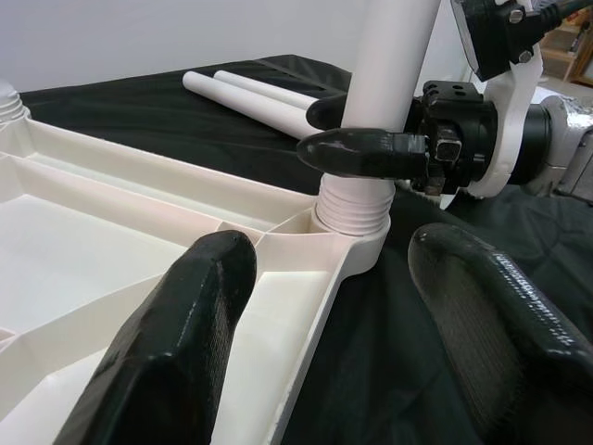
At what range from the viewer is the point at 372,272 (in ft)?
0.85

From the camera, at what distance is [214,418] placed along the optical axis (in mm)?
72

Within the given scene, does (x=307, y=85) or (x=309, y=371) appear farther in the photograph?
(x=307, y=85)

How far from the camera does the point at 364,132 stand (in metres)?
0.19

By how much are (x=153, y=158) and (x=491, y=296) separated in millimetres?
271

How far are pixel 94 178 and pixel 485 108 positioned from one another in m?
0.29

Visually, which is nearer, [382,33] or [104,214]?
[382,33]

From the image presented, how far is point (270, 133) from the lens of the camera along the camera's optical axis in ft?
1.40

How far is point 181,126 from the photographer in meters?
0.43

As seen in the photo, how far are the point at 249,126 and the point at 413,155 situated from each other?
0.931 feet

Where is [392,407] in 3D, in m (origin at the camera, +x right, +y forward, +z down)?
(0.045, 0.183, 0.090)

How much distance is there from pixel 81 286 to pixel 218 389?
0.18 meters

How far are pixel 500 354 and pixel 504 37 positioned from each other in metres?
0.17

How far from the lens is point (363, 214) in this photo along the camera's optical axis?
0.22m

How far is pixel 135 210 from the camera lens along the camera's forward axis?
258 mm

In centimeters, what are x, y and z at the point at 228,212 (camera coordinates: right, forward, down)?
(-5.3, 28.0, -0.7)

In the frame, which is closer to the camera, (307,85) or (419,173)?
(419,173)

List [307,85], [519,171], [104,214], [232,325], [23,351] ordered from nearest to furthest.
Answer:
[232,325] → [23,351] → [519,171] → [104,214] → [307,85]

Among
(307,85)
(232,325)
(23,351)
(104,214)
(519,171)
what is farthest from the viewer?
(307,85)

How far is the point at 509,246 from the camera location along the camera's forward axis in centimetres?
30.5

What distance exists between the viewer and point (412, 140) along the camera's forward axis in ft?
0.63

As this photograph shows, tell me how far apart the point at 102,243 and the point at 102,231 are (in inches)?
0.50

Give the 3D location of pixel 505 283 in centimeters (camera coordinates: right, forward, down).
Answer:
(3.7, 6.7, 1.1)
